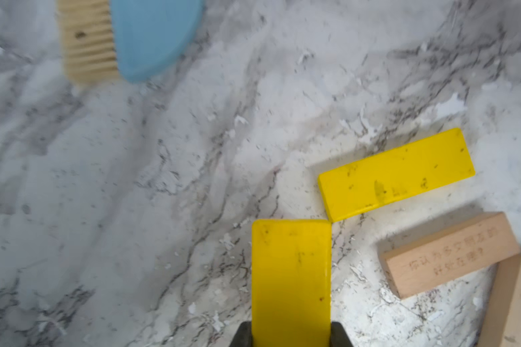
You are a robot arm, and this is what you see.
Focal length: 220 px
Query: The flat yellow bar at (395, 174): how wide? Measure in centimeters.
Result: 2.9 centimeters
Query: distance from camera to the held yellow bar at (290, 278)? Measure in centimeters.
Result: 7.5 centimeters
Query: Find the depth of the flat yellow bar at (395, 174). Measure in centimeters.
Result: 13.7 centimeters
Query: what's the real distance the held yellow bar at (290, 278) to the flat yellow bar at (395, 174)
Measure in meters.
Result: 0.099 meters
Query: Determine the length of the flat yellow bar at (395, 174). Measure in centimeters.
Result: 9.2 centimeters
